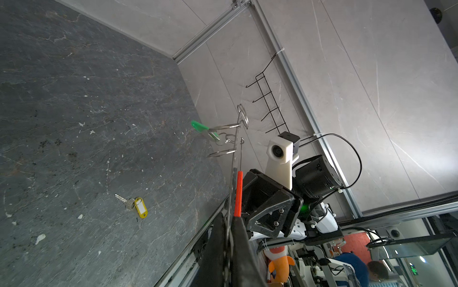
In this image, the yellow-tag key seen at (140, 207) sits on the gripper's left.
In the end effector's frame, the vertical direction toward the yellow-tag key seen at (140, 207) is down.
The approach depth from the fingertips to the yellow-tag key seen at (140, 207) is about 0.216 metres.
